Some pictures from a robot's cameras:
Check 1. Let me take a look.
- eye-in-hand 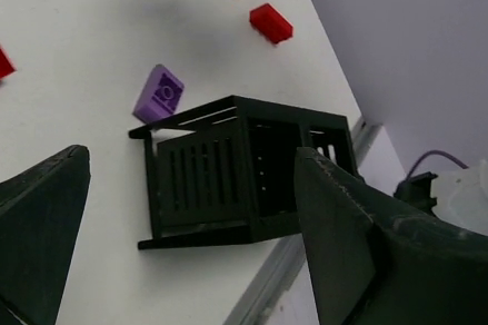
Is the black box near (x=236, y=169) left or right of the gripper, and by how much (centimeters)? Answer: 2.8 centimeters right.
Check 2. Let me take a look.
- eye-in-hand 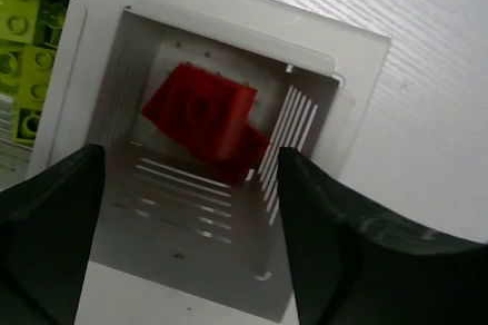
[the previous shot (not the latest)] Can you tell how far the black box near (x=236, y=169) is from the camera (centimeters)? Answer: Around 32.8 centimeters.
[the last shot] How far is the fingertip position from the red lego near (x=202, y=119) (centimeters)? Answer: 6.1 centimeters, roughly.
